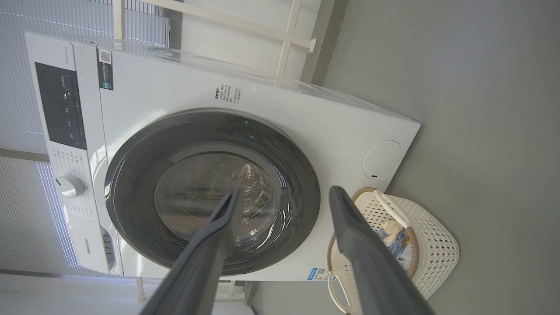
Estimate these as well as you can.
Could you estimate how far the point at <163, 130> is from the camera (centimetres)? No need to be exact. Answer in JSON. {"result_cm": 36}
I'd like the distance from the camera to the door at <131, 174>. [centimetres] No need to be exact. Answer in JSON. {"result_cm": 41}
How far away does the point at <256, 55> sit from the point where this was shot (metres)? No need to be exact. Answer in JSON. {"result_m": 1.17}
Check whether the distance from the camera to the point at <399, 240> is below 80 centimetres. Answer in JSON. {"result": true}
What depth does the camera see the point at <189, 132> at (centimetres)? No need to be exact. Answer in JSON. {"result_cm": 38}
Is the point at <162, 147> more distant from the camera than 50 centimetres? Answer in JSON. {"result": false}
